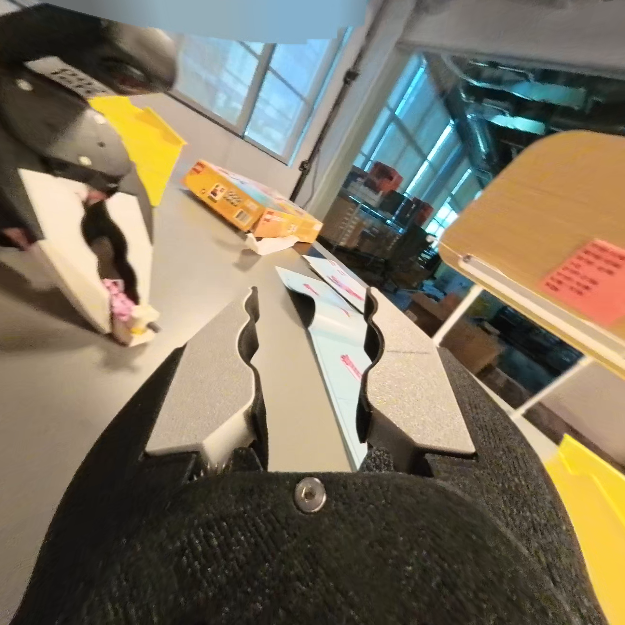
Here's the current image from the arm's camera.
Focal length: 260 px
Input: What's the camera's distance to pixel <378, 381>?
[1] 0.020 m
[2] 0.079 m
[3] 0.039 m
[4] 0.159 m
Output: [2]
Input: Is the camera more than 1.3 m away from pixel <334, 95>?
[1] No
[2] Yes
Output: [2]
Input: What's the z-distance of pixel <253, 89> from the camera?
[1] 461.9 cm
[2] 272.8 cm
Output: [2]
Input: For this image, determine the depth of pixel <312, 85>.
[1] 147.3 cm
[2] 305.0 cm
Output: [2]
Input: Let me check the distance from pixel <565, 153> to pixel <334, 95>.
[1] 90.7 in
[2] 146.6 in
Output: [2]
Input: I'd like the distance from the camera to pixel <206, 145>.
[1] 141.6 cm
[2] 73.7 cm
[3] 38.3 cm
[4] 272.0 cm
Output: [4]
